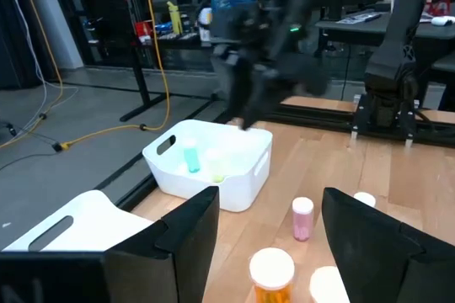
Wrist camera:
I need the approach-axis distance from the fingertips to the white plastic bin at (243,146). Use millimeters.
Estimated 394 mm.

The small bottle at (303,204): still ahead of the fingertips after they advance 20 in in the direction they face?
Nope

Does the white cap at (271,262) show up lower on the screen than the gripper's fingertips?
Yep.

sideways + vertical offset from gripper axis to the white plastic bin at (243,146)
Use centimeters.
Go 1.9 cm to the left and 10.7 cm down.

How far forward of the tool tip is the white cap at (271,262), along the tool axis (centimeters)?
About 13.3 cm along the axis.

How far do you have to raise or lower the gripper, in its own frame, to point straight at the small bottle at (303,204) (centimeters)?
The TCP, moving up or down in the end effector's frame to center on the small bottle at (303,204), needs to go 12.9 cm down.

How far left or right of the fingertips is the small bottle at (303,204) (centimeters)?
Estimate: 6.4 cm to the right.

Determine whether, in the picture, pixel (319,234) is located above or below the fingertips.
Pixel (319,234) appears below the fingertips in the picture.

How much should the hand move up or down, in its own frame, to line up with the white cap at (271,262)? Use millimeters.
The up/down move of the end effector in its own frame that lines it up with the white cap at (271,262) is 148 mm down.

